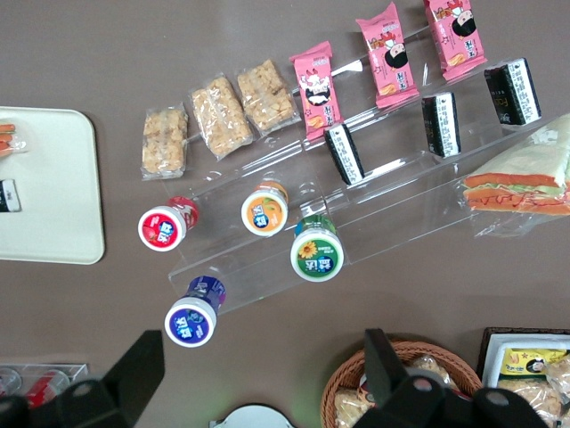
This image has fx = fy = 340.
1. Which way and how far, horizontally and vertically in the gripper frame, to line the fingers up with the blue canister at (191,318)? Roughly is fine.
Shift 0.10m left and 0.09m down.
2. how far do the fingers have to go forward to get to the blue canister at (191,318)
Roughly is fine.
Around 0.21m to go.
